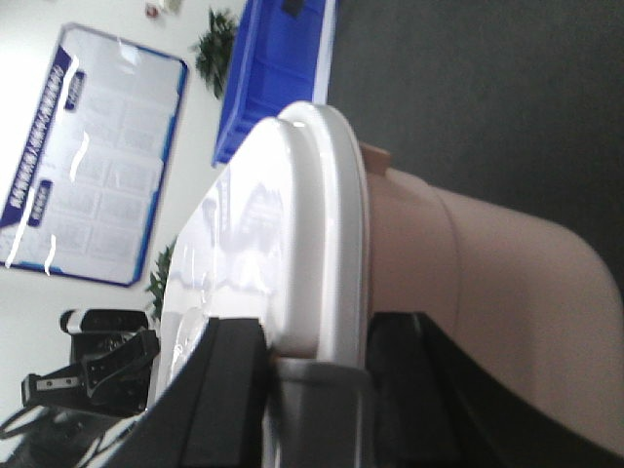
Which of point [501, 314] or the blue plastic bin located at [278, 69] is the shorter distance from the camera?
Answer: Point [501, 314], I think.
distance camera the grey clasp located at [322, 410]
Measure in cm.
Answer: It's roughly 9.9 cm from the lens.
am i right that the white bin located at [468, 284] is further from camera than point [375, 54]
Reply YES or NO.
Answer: NO
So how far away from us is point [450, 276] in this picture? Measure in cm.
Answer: That's 14.5 cm.
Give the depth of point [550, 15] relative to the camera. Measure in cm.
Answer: Its depth is about 31.7 cm.
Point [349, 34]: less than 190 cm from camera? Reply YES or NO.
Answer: YES
